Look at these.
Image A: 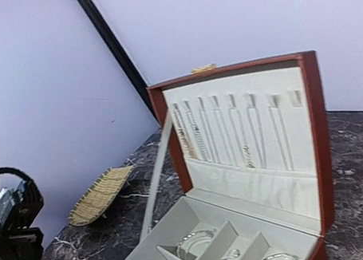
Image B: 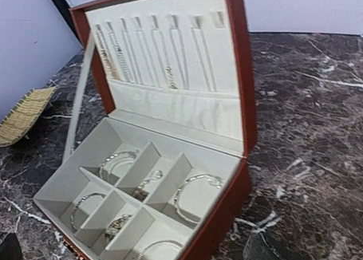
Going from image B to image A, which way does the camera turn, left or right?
Left

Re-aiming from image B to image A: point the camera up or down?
Up

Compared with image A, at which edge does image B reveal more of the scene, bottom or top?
Bottom

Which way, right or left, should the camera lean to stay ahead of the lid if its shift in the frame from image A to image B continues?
Left

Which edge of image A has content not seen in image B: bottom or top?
Top

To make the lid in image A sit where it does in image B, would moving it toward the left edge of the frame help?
Yes

